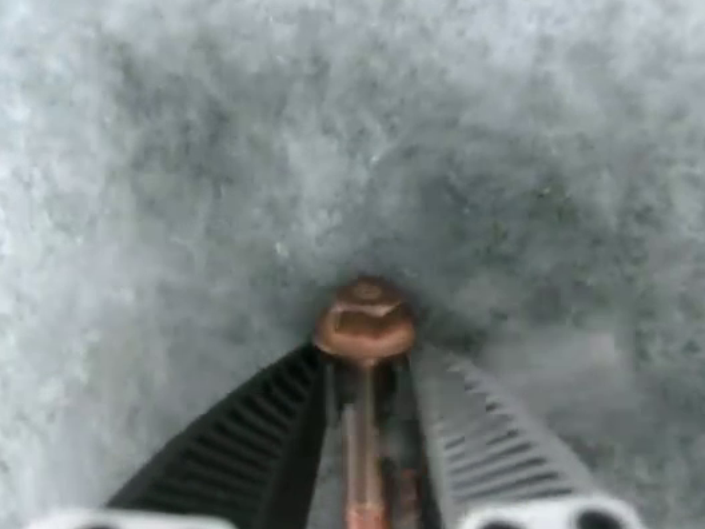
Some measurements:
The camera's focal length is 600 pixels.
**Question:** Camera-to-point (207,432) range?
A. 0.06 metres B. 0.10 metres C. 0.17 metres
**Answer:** B. 0.10 metres

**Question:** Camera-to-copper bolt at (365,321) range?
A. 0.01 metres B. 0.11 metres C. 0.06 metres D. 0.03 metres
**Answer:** B. 0.11 metres

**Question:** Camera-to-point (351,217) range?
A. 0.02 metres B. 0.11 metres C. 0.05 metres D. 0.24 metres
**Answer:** B. 0.11 metres

